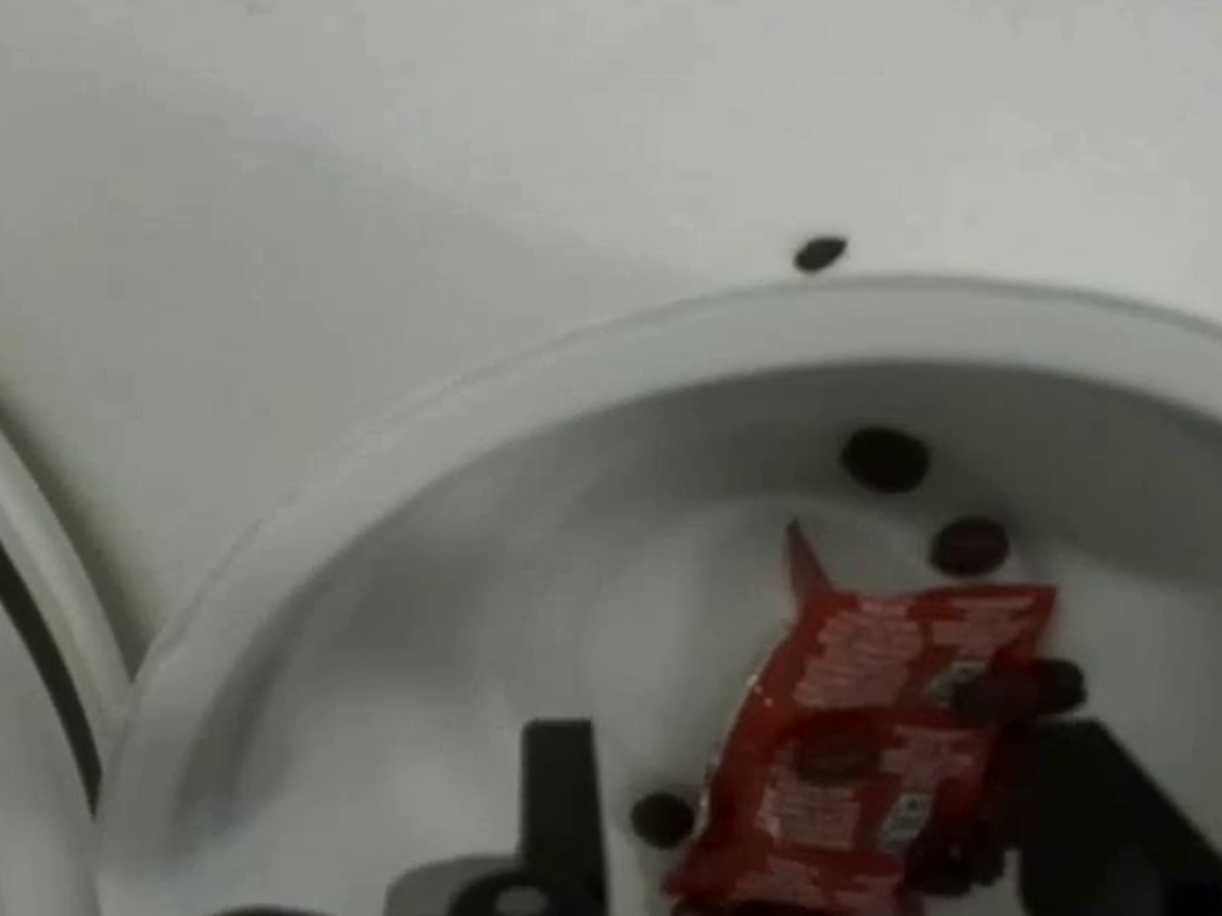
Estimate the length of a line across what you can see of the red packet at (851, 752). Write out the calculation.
Physical size ≈ 3.5 cm
Opposite edges: (739, 712), (980, 798)
Size in pixels = sqrt((980 - 739)^2 + (798 - 712)^2) = 256 px
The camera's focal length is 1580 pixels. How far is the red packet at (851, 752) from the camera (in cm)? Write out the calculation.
Depth = focal length * physical size / size in pixels = 1580 * 3.5 / 256 = 21.6 cm
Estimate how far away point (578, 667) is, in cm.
21.6
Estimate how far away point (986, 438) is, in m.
0.186
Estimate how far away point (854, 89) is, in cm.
17.1
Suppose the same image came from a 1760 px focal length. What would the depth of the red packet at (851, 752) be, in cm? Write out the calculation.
Depth = focal length * physical size / size in pixels = 1760 * 3.5 / 256 = 24.1 cm
